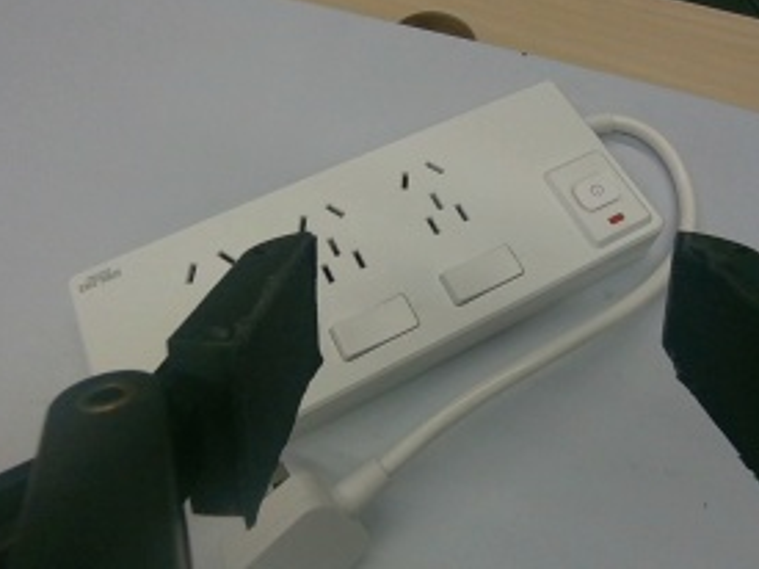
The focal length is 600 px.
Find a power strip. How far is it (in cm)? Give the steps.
Position in the image: (473, 219)
Edge pixels: (326, 173), (410, 374)
Span in the image = √((410 - 326)² + (374 - 173)²) = 218 px
Real span ≈ 8.6 cm
Distance from the camera = focal length × real span / span in the image = 600 × 8.6 / 218 = 23.7 cm
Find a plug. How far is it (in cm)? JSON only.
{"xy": [307, 534], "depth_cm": 17.4}
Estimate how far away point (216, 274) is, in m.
0.220
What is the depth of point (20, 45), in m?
0.302
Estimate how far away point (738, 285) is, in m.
0.080
